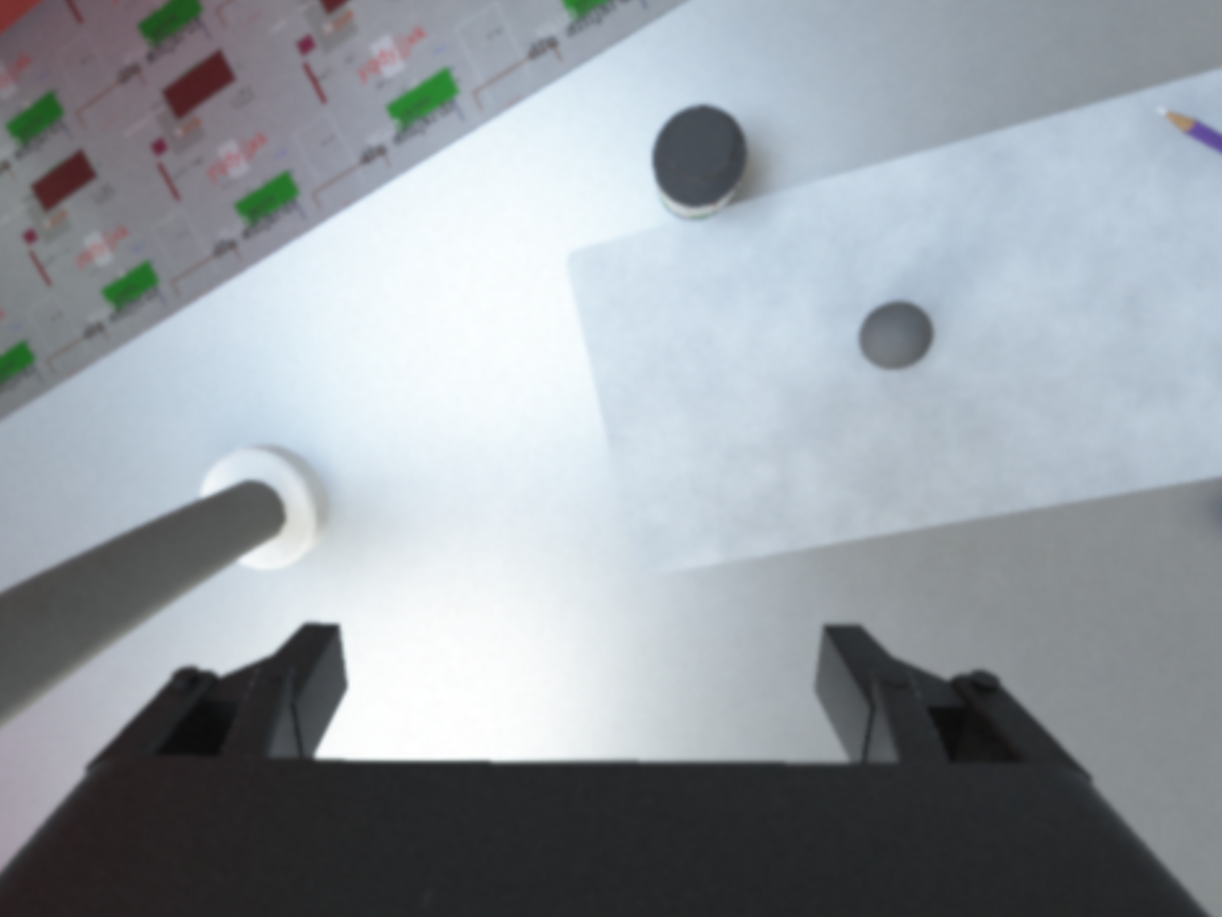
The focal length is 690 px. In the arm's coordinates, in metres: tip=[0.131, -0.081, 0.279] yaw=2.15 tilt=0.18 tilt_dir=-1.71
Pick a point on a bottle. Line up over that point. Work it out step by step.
Bottle: pixel (699, 162)
Where the gripper would land: (647, 414)
Error right in the picture ≈ 0.025 m
Error up in the picture ≈ 0.137 m
Picture right, in the arm's axes = (cos(yaw), sin(yaw)) = (cos(2.15), sin(2.15)) = (-0.547, 0.837)
Picture up, in the arm's axes = (-sin(yaw), cos(yaw)) = (-0.837, -0.547)
Move = error right × picture right + error up × picture up = 0.025 × (-0.547, 0.837) + 0.137 × (-0.837, -0.547) = (-0.128, -0.054) m
New position = tip + move = (0.131, -0.081) + (-0.128, -0.054) = (0.003, -0.135) m
Distance to move = √((-0.128)² + (-0.054)²) = 0.139 m
Lined up before the move (within 0.02 m)? 0.139 ≥ 0.02, so no
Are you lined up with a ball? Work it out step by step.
Ball: pixel (895, 334)
Where the gripper would land: (647, 414)
Error right in the picture ≈ 0.137 m
Error up in the picture ≈ 0.054 m
Picture right, in the arm's axes = (cos(yaw), sin(yaw)) = (cos(2.15), sin(2.15)) = (-0.547, 0.837)
Picture up, in the arm's axes = (-sin(yaw), cos(yaw)) = (-0.837, -0.547)
Move = error right × picture right + error up × picture up = 0.137 × (-0.547, 0.837) + 0.054 × (-0.837, -0.547) = (-0.120, 0.085) m
New position = tip + move = (0.131, -0.081) + (-0.120, 0.085) = (0.011, 0.004) m
Distance to move = √((-0.120)² + 0.085²) = 0.147 m
Lined up (within 0.02 m)? 0.147 ≥ 0.02, so no
